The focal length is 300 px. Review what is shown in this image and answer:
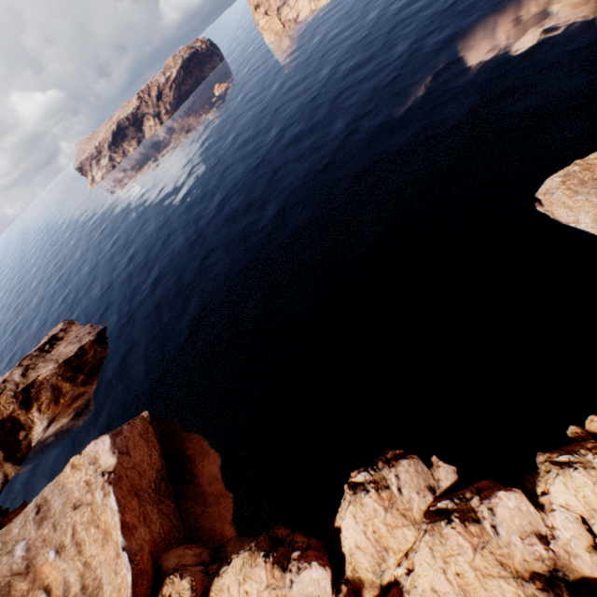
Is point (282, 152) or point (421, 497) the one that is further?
point (282, 152)

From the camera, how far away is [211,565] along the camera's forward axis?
21281mm

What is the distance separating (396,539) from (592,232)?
1000 inches

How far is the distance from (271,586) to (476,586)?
11.3 m

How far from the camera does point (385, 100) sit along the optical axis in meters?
47.9

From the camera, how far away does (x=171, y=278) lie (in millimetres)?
54594

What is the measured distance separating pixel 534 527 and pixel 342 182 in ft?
129

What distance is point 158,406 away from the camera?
3766 centimetres

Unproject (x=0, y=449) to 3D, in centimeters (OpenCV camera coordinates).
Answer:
(-4646, 2348, 4653)

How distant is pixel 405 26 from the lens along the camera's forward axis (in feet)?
193

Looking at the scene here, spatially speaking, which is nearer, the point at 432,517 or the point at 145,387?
the point at 432,517

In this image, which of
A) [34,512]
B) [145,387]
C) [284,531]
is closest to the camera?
[284,531]

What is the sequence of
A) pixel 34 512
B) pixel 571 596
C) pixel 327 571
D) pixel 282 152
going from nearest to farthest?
pixel 571 596 < pixel 327 571 < pixel 34 512 < pixel 282 152

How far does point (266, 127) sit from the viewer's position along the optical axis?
7006 cm

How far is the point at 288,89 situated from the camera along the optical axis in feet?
250

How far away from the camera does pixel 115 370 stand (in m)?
47.8

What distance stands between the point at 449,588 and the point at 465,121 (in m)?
42.8

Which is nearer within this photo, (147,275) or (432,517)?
(432,517)

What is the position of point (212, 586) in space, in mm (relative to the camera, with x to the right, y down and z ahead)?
(-5686, 18965, 19672)

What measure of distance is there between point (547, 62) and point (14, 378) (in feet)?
286

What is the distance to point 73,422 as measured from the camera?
46250 millimetres

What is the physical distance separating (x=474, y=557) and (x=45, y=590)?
3211 cm

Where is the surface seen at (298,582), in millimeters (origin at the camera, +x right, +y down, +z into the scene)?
(-28, 17009, 17875)
